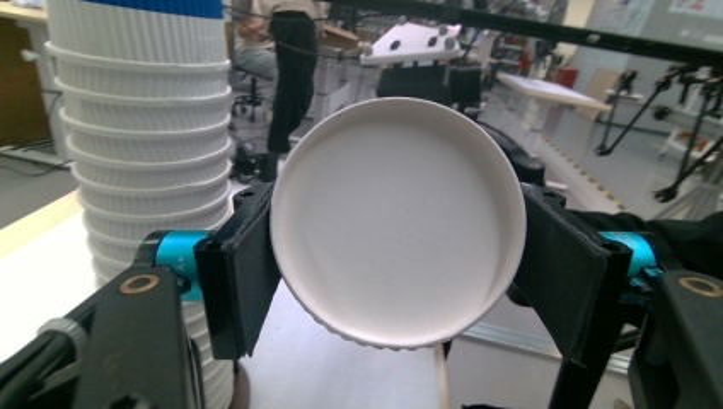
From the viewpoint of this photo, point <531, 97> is 249 cm away.
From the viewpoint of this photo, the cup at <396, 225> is 10 cm away.
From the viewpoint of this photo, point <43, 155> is 192 cm away.
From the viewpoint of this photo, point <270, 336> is 39 cm away.
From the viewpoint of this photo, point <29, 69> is 200 cm away.
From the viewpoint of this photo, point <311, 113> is 275 cm away.
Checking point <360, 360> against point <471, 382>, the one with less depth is point <360, 360>.
